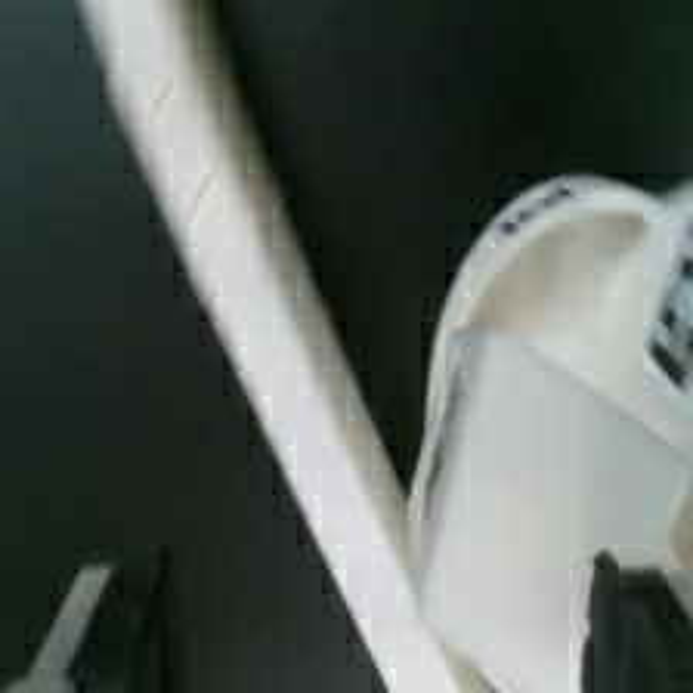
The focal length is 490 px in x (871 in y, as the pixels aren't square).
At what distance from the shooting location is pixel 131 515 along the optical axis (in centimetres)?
22.2

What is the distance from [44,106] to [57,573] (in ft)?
0.402

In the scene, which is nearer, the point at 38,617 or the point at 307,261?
the point at 307,261

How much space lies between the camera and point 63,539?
0.759ft

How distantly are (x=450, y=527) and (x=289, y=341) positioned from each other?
0.081 metres

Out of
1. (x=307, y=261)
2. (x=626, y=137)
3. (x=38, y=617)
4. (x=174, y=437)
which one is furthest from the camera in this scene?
(x=38, y=617)

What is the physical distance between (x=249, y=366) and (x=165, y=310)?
2.22 inches

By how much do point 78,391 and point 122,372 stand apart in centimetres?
2.3

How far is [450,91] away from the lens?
172 millimetres

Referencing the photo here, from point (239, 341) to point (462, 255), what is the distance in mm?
82

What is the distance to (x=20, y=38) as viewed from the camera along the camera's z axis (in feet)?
0.655

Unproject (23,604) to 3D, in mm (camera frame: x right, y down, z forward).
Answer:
(-163, 74, 242)

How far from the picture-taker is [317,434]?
6.56 inches

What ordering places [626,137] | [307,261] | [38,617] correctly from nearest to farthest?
[626,137] → [307,261] → [38,617]

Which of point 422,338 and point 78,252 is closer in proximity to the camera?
point 422,338

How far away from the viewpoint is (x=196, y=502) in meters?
0.215

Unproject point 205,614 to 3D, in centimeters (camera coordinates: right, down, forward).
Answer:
(-6.6, 7.0, 22.2)

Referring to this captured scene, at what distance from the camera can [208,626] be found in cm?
22.3

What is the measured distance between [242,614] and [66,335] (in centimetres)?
10.4

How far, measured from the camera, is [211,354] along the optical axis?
0.668 ft

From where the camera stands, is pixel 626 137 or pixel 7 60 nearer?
pixel 626 137

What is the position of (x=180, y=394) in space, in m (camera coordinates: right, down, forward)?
(-0.073, 0.013, 0.209)

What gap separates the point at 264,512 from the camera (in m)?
0.209
